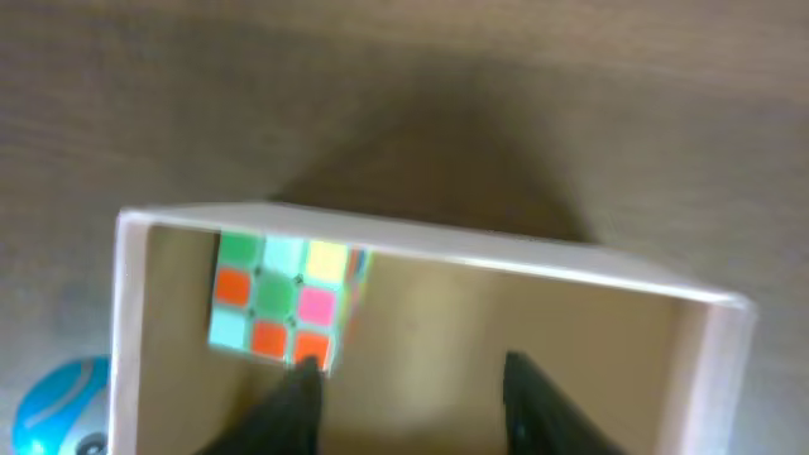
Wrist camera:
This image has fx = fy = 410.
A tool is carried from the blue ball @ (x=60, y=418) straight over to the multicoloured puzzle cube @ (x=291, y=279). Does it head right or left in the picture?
right
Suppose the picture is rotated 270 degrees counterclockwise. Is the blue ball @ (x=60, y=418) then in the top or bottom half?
top
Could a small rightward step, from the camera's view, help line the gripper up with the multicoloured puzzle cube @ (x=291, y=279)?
no
